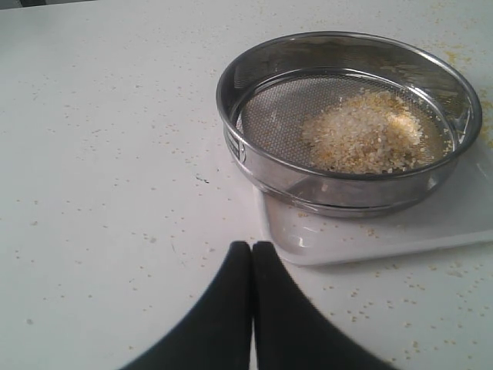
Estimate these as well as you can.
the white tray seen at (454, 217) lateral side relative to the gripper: right
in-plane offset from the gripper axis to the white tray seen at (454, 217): right by 153mm and down by 62mm
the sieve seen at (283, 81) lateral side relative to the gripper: right
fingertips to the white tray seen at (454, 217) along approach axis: 152mm
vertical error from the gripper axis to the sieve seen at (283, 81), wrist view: up by 18mm
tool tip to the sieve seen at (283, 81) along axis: 300mm
